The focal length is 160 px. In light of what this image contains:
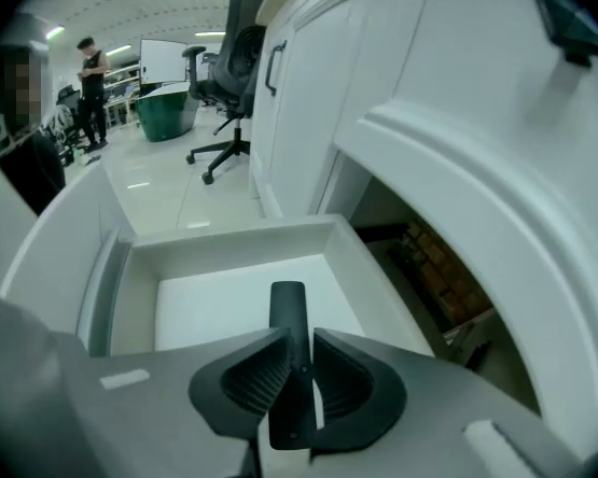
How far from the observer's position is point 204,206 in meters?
0.768

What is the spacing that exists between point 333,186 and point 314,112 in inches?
4.01

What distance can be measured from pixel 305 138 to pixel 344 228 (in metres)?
0.137

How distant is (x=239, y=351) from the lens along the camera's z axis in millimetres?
62

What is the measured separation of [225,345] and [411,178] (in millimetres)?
130

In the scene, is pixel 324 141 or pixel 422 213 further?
pixel 324 141

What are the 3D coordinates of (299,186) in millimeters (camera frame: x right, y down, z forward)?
(0, -78, 238)

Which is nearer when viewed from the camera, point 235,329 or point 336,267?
point 235,329

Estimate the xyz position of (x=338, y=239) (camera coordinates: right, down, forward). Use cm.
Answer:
(4.2, 0.0, 17.0)

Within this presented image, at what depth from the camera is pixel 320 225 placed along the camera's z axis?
0.163m

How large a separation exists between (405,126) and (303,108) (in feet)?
0.599

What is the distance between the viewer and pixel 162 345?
10.0 cm

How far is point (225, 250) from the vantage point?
143 millimetres

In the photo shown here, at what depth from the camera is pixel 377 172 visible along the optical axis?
99 millimetres

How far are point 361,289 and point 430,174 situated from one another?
11.6 cm

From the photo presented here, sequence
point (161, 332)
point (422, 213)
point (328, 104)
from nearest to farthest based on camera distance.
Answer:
1. point (422, 213)
2. point (161, 332)
3. point (328, 104)

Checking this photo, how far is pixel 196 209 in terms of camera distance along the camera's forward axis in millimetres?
748

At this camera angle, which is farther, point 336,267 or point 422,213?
point 336,267

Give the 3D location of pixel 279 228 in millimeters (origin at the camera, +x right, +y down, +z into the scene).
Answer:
(-18, -10, 148)

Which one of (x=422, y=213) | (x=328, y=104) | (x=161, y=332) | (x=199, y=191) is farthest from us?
(x=199, y=191)

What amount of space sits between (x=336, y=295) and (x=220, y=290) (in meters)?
0.119

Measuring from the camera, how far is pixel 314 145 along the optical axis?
182 mm

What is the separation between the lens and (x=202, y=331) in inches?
4.59
